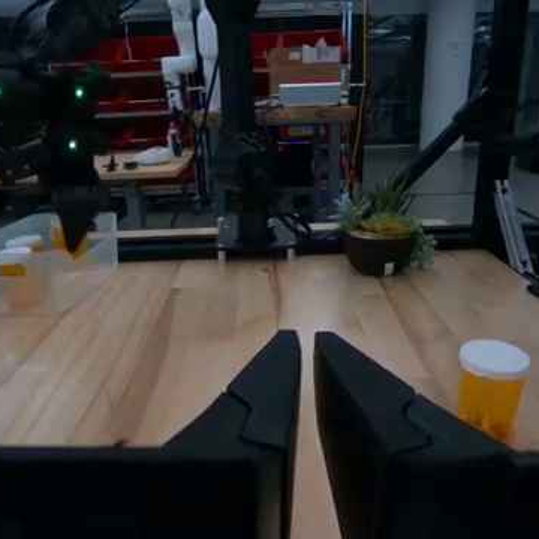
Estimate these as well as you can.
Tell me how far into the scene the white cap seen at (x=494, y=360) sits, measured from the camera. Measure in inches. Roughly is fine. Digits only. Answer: 13
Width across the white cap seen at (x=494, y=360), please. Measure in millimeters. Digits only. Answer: 46
